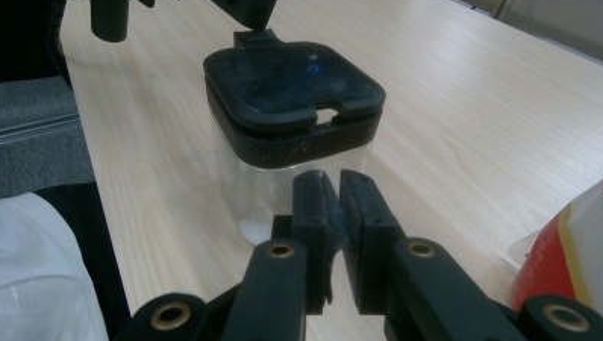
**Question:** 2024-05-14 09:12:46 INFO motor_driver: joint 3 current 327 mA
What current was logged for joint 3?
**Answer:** 327 mA

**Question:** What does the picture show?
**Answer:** A black gripper points at a clear container with a black lid on a light wood-grain table, with a red, yellow and white object at the right edge.

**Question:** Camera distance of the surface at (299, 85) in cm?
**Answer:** 14.7 cm

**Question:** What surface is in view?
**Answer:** A light wood-grain tabletop

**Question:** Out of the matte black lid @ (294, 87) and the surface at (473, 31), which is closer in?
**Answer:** the matte black lid @ (294, 87)

